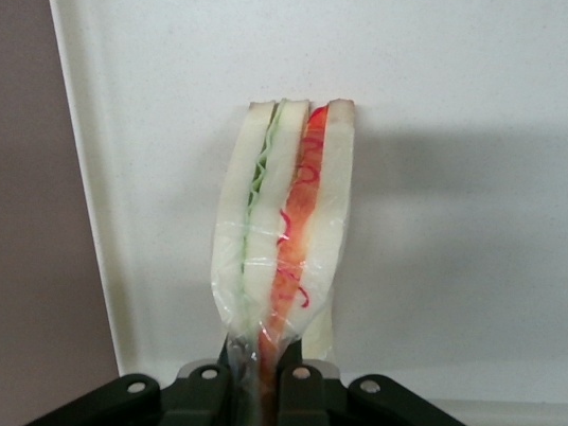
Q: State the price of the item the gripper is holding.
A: I can't tell its price from the photo.
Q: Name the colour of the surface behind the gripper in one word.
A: White
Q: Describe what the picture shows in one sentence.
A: A black gripper holds a sandwich wedge in clear wrapping, with green and orange-red fillings between white bread, over a white tray-like surface.
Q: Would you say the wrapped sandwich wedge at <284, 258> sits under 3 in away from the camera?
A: no
